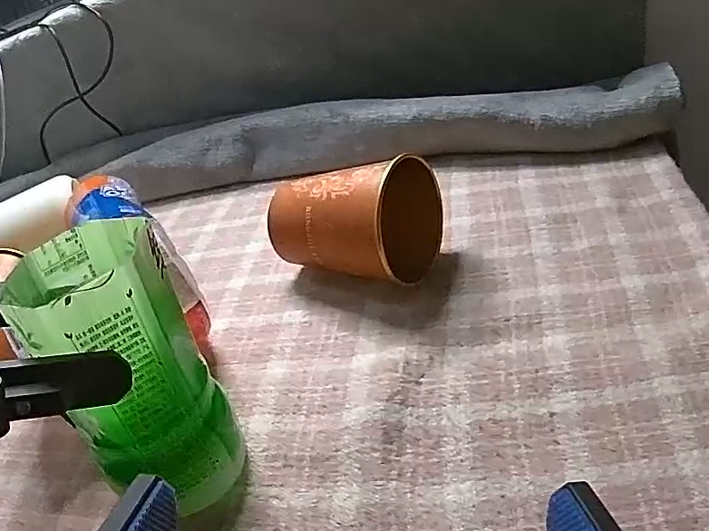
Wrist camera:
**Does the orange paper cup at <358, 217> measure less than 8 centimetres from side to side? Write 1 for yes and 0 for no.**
1

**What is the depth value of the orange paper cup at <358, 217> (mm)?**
284 millimetres

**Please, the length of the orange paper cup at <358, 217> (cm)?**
10.3 centimetres

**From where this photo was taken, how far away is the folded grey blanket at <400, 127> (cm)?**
40.7 centimetres

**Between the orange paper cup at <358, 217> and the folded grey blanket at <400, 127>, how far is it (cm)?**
16.2 centimetres

